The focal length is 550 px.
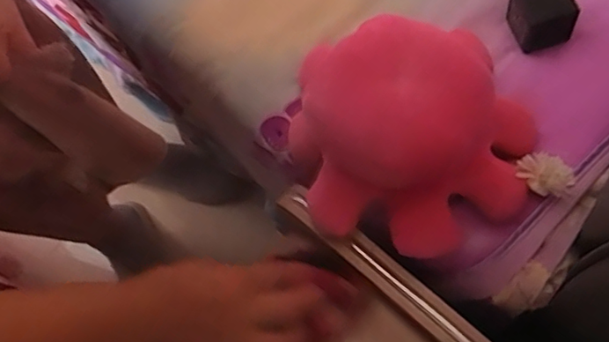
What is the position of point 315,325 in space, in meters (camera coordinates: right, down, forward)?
(0.009, 0.117, 0.420)

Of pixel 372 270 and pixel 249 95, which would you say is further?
pixel 249 95

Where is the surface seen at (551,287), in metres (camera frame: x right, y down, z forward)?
(0.179, 0.085, 0.388)

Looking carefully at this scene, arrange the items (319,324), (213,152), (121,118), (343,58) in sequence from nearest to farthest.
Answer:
(343,58), (319,324), (121,118), (213,152)

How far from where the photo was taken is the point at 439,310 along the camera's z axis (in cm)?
41.5

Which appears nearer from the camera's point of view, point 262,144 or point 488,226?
point 488,226

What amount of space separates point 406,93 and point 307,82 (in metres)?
0.074

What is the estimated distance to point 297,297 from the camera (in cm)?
41.5

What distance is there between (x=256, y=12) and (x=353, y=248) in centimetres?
23.9

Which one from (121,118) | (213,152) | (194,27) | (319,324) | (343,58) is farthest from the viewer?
(213,152)

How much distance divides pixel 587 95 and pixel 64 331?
1.401 feet

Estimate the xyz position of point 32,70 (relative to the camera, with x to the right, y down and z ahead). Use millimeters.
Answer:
(-193, -71, 401)

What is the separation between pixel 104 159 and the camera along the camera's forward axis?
471 mm

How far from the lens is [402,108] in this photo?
358 mm

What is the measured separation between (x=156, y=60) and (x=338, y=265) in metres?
0.297

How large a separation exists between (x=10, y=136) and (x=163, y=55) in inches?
7.46

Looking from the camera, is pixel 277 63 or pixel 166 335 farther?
pixel 277 63

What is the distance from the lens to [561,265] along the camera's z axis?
384 millimetres

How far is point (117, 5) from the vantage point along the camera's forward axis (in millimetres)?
566

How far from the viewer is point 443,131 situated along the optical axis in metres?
0.359

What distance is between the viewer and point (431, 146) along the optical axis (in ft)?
1.188

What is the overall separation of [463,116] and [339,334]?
7.54 inches

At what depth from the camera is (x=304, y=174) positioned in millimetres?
496
